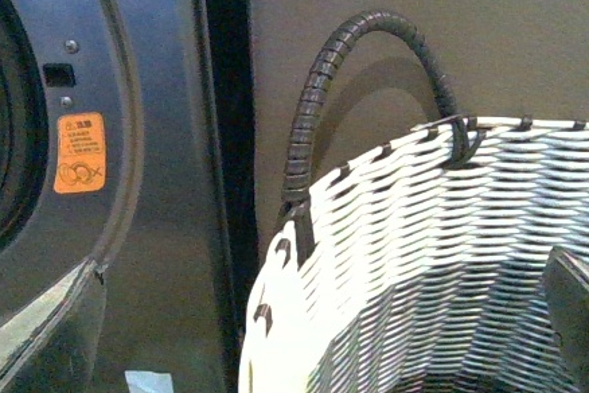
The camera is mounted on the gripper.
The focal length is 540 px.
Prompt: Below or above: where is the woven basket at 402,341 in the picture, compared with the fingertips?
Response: Below

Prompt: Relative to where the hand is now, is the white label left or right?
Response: Left

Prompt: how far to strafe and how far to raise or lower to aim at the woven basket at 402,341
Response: Right: 9.7 cm; down: 27.1 cm

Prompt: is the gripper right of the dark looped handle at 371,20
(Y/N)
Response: N

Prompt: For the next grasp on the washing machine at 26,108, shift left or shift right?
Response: Left

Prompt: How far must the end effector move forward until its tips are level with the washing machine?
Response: Roughly 23.8 cm

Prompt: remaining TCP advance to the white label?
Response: Roughly 22.2 cm

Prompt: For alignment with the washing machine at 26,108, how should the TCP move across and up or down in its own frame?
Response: Left: 16.6 cm; down: 8.4 cm

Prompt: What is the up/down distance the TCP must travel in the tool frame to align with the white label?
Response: Down: 34.9 cm

